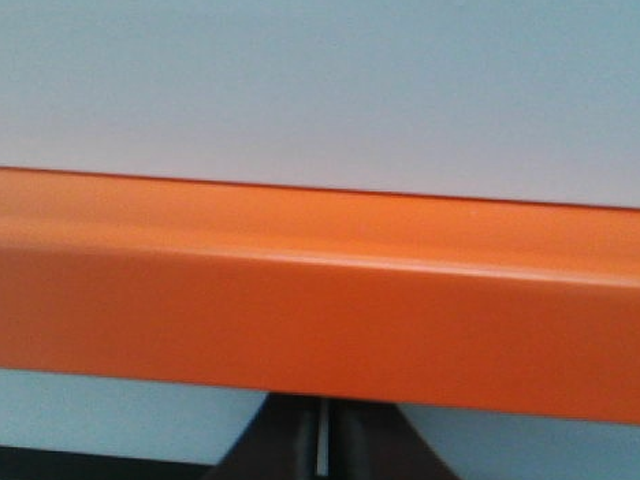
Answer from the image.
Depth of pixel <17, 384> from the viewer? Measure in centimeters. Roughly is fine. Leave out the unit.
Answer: 14
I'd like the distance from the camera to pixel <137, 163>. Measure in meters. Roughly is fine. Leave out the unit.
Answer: 0.11
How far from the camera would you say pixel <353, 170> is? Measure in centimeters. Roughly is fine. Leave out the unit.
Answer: 10
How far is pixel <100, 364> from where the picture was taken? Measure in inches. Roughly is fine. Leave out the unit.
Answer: 4
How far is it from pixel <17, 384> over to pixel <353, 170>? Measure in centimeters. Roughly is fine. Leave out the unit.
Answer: 8
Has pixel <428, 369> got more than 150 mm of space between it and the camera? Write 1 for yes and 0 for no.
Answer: 0
